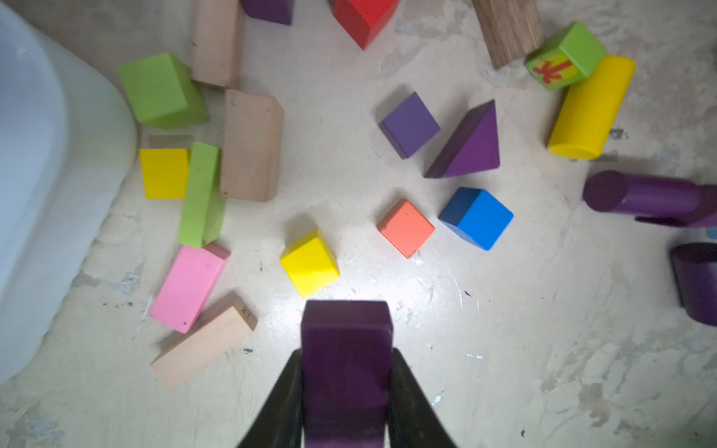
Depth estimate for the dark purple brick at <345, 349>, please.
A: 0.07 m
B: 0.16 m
A

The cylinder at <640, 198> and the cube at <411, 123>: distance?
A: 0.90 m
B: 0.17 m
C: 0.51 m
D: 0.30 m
B

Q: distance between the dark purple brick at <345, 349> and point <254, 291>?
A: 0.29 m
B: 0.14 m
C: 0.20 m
B

